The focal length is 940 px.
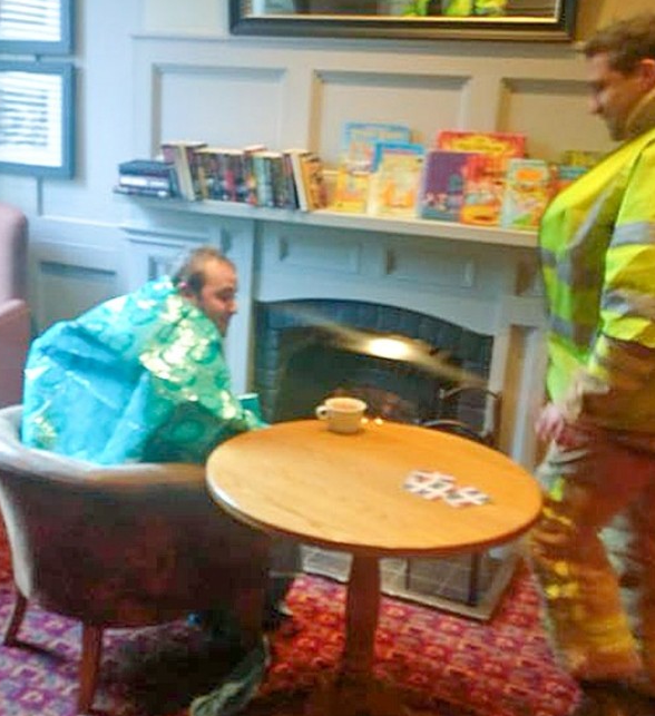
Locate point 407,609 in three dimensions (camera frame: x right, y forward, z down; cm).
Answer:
(23, 271, 73)

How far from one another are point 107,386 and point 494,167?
145 cm

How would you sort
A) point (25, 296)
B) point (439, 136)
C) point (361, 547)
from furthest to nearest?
point (25, 296) → point (439, 136) → point (361, 547)

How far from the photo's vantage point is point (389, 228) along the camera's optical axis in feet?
9.90

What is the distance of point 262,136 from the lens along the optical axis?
131 inches

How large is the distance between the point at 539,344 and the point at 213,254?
3.96ft

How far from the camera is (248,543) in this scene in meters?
2.16

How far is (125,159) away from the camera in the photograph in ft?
12.3

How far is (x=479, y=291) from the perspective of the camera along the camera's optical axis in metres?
3.08

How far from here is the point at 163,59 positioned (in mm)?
3414

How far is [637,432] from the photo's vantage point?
2001 millimetres

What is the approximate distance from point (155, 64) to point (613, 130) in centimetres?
193

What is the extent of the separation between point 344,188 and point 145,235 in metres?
0.83

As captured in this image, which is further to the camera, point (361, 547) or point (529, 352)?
point (529, 352)

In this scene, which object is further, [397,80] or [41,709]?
[397,80]

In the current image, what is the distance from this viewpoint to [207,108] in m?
3.41

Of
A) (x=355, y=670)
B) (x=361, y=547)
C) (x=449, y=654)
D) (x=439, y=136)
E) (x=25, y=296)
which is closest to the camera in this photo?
(x=361, y=547)

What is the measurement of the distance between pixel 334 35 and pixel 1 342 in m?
1.59

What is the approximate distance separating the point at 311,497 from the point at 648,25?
1.17 metres

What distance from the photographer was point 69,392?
7.01 feet

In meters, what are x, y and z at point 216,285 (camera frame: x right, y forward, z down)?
(-0.27, 2.31, -0.18)

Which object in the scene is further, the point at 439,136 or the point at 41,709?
the point at 439,136

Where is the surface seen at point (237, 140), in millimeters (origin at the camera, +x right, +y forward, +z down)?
(-321, 3381, -776)
